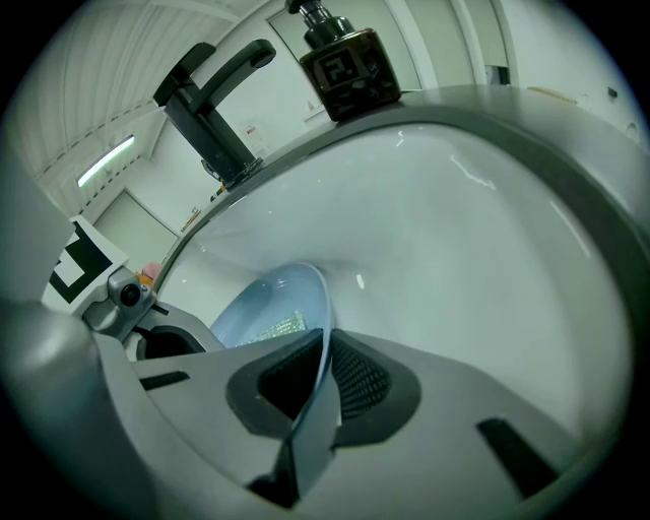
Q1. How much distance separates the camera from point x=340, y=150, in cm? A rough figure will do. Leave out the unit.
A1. 11

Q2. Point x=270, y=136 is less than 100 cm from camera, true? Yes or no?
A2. no

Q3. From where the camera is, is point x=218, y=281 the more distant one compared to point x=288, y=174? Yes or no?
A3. yes

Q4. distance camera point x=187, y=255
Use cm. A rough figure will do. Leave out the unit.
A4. 25

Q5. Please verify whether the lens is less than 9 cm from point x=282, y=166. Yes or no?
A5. no

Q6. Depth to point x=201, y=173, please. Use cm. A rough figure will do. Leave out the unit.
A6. 259

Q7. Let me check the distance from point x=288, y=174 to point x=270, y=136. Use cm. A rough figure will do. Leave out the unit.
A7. 284

